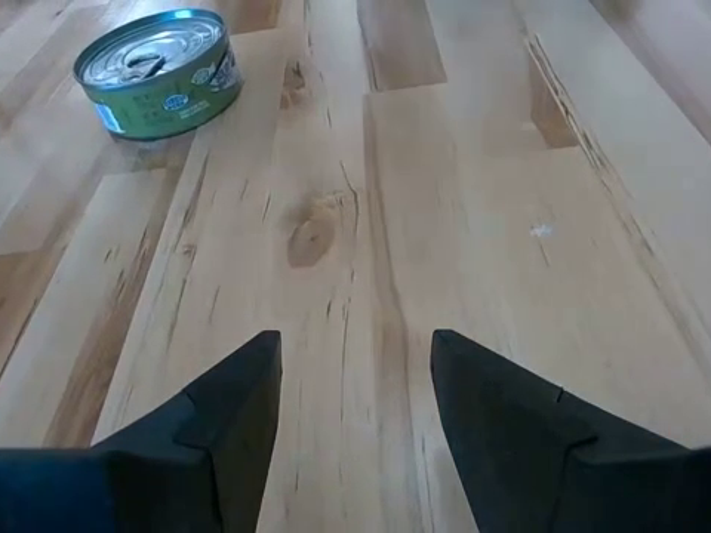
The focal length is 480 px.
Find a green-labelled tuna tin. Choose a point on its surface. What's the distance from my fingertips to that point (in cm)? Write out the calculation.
Where the fingertips would meet: at (363, 355), depth ≈ 11.0 cm
Green-labelled tuna tin: at (156, 68), depth ≈ 24.3 cm
Ahead = object depth - fingertip depth = 24.3 - 11.0 = 13.3 cm
Right of the fingertips ≈ -9.3 cm
Down from the fingertips ≈ -12.2 cm
Total distance = √(ahead² + right² + down²) = √(13.3² + (-9.3)² + (-12.2)²) = 20.3 cm
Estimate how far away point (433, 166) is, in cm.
20.2
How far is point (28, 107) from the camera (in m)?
0.312
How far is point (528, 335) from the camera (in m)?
0.144
